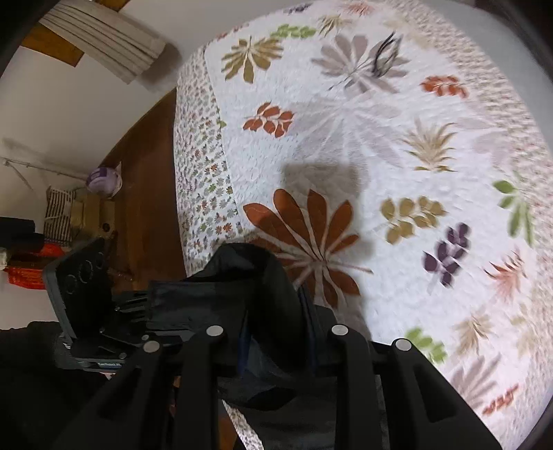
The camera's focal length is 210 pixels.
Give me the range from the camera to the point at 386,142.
~9.3 in.
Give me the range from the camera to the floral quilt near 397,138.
~9.2 in.
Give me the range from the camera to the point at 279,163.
~11.0 in.
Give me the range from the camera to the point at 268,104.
~11.3 in.
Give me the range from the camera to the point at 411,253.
~8.9 in.
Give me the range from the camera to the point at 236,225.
~11.7 in.
